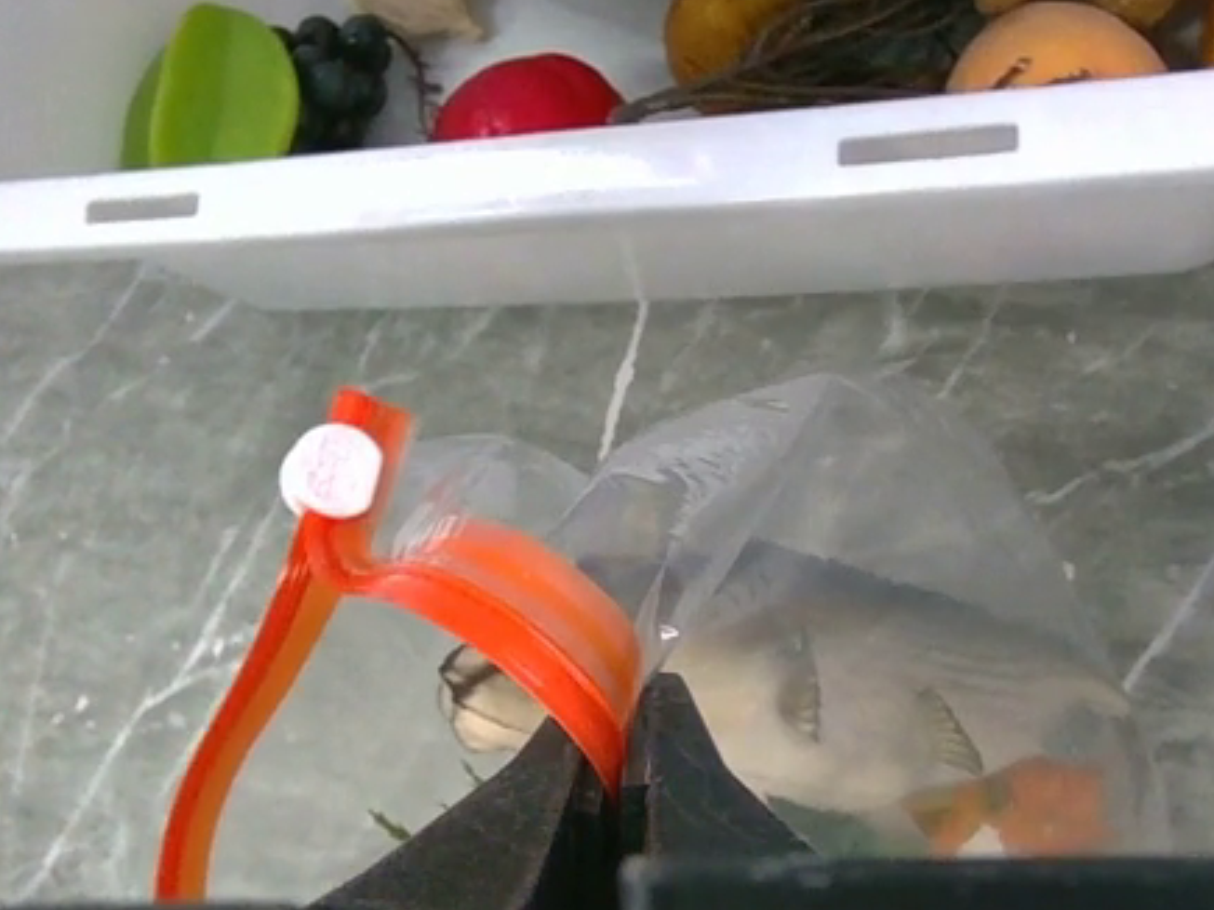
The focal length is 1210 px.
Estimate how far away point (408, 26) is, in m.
0.46
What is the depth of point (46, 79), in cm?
39.9
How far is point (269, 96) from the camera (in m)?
0.42
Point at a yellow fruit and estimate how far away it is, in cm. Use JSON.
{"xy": [1053, 43], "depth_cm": 32.8}
